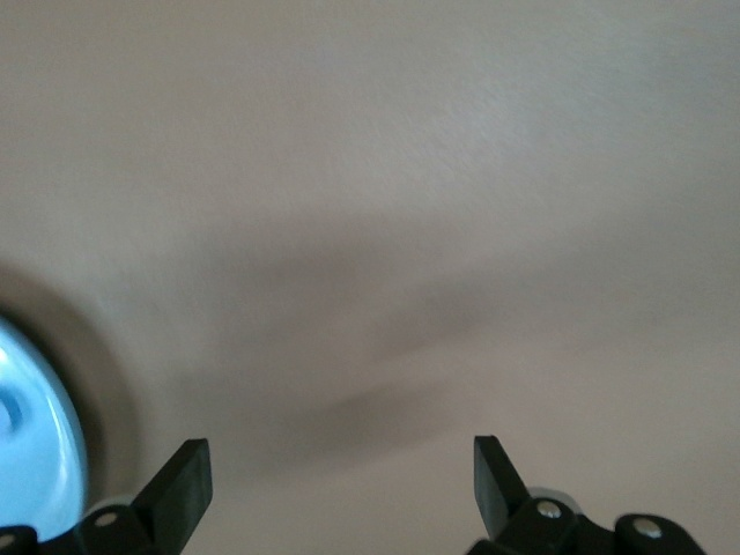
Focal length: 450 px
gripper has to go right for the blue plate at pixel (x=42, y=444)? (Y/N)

N

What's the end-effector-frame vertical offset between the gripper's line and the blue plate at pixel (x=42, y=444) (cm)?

Jog 3.7 centimeters down.

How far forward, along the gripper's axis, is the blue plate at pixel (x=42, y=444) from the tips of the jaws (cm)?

7.1 centimeters more.

